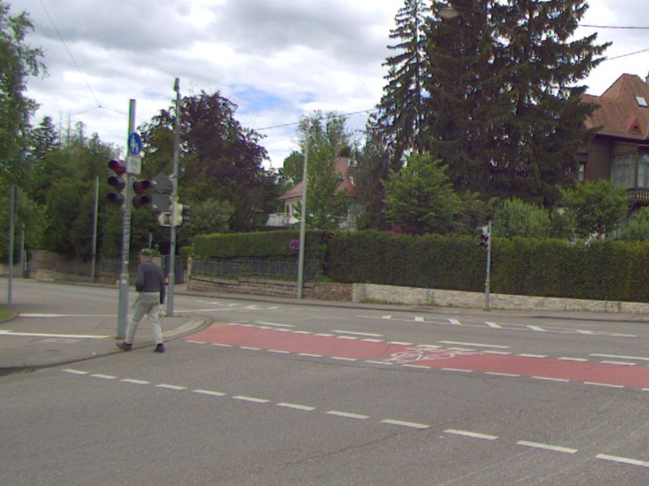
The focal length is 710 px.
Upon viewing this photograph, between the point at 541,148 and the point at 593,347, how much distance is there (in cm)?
3173

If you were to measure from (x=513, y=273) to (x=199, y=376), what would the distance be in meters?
21.5

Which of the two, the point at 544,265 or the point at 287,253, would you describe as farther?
the point at 287,253

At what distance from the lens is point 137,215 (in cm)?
5350

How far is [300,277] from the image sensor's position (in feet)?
116

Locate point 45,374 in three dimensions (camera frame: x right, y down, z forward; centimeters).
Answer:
(-351, 162, 964)

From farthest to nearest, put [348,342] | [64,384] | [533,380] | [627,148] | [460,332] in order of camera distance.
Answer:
[627,148] > [460,332] > [348,342] > [64,384] > [533,380]

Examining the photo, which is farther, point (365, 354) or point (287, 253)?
point (287, 253)

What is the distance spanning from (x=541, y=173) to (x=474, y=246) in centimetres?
1458

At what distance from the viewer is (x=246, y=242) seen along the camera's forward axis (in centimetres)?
3934

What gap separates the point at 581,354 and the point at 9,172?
19403 mm

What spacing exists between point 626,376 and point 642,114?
52.4m

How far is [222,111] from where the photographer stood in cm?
8230

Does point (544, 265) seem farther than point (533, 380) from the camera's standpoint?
Yes

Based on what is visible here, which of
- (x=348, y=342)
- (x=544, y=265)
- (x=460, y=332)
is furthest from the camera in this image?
(x=544, y=265)

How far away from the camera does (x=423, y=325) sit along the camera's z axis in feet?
51.4

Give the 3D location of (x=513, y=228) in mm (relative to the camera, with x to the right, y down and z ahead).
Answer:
(9342, -680, 34342)

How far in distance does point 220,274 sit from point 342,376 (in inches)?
1298

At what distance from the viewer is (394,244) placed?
32.4 meters

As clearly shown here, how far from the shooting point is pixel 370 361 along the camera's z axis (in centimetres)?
1002

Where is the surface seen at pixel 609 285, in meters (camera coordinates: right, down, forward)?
(10.90, 1.58, 26.17)

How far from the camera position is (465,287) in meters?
29.4

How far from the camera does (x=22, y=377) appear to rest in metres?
9.42
